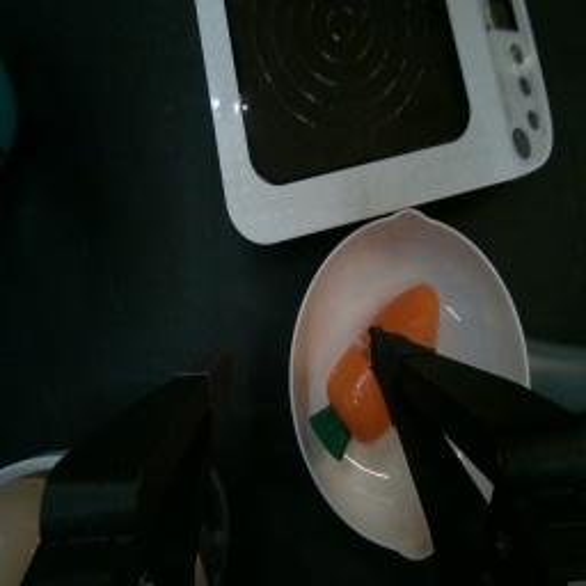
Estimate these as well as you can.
- What's the depth to the point at (99, 252)? (in inches) Round it. Leave out the unit.
= 8
- For this image, is the camera closer to the point at (76, 550) or not, when compared with the point at (76, 131)?
= yes
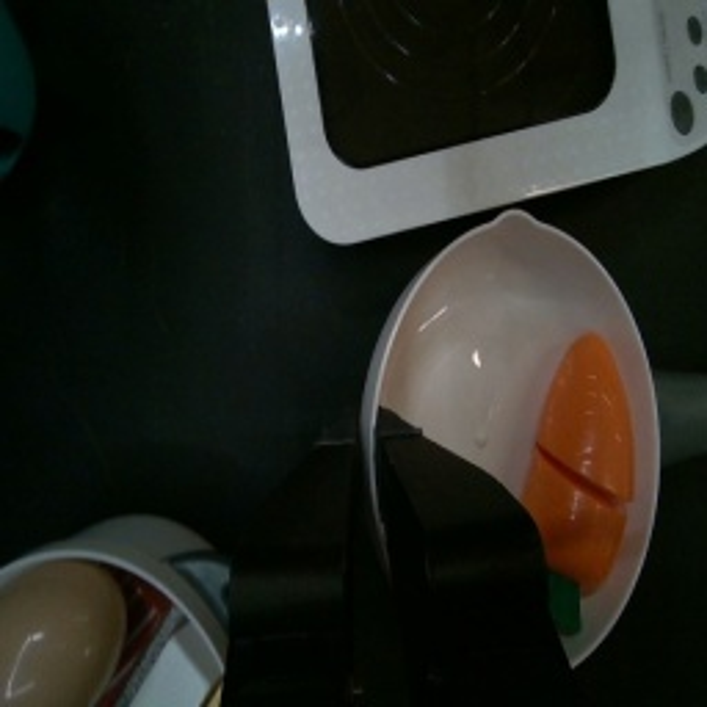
- What's the depth to the point at (399, 244)? (in inches) Round it. Leave out the unit.
= 7
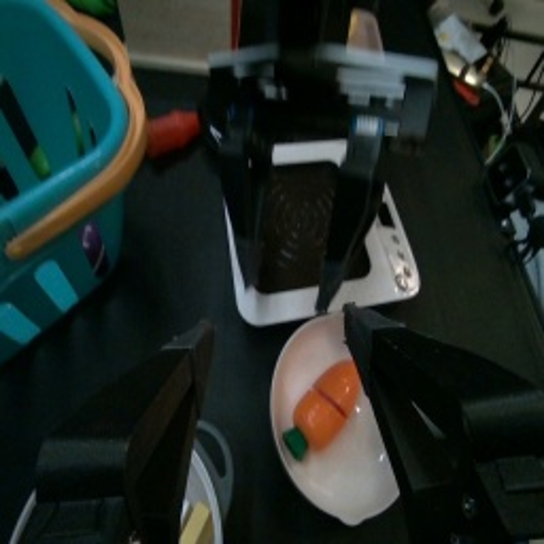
- What's the depth to the point at (421, 500)? (in inches) Round it. Leave out the unit.
= 4
